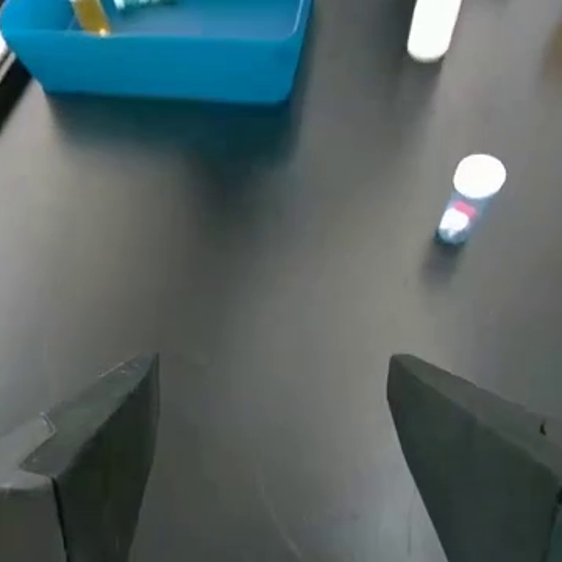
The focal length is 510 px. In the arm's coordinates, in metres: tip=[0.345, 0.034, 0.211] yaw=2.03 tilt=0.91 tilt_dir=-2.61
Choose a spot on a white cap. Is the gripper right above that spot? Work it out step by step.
White cap: pixel (481, 174)
Spot straight below the gripper: (286, 514)
Offset right in the image ≈ 0.125 m
Offset up in the image ≈ 0.170 m
Image right, in the arm's axes = (cos(yaw), sin(yaw)) = (cos(2.03), sin(2.03)) = (-0.443, 0.896)
Image up, in the arm's axes = (-sin(yaw), cos(yaw)) = (-0.896, -0.443)
Move = offset right * image right + offset up * image up = 0.125 * (-0.443, 0.896) + 0.170 * (-0.896, -0.443) = (-0.208, 0.037) m
New position = tip + move = (0.345, 0.034) + (-0.208, 0.037) = (0.137, 0.071) m
Length of the move = sqrt((-0.208)^2 + 0.037^2) = 0.211 m
Lined up (within 0.02 m)? 0.211 >= 0.02, so no
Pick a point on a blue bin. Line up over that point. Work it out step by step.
Blue bin: pixel (192, 49)
Spot straight below the gripper: (286, 514)
Offset right in the image ≈ -0.050 m
Offset up in the image ≈ 0.314 m
Image right, in the arm's axes = (cos(yaw), sin(yaw)) = (cos(2.03), sin(2.03)) = (-0.443, 0.896)
Image up, in the arm's axes = (-sin(yaw), cos(yaw)) = (-0.896, -0.443)
Move = offset right * image right + offset up * image up = -0.050 * (-0.443, 0.896) + 0.314 * (-0.896, -0.443) = (-0.259, -0.184) m
New position = tip + move = (0.345, 0.034) + (-0.259, -0.184) = (0.086, -0.150) m
Length of the move = sqrt((-0.259)^2 + (-0.184)^2) = 0.318 m
Lined up before the move (within 0.02 m)? 0.318 >= 0.02, so no
